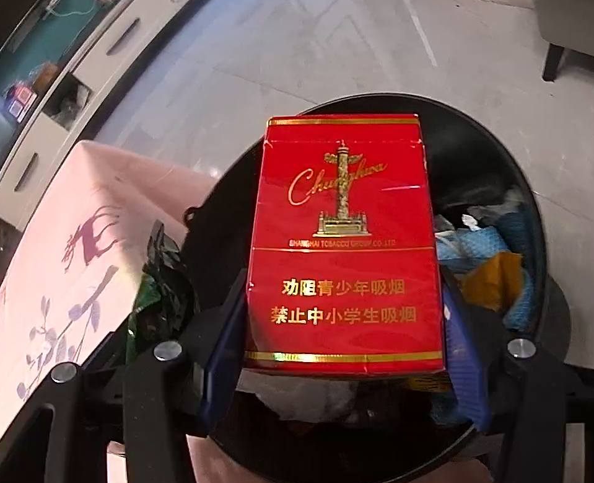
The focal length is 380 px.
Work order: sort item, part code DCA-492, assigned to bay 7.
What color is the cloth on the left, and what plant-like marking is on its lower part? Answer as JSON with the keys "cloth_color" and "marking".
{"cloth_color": "pink", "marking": "branch with leaves"}

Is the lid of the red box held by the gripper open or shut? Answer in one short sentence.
The lid of the red box is shut.

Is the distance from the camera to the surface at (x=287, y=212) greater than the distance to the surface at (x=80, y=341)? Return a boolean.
False

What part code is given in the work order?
DCA-492

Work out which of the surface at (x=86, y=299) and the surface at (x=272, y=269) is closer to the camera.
The surface at (x=272, y=269).

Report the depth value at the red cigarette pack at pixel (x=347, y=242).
~11.2 centimetres.

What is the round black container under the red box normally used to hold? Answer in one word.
Trash

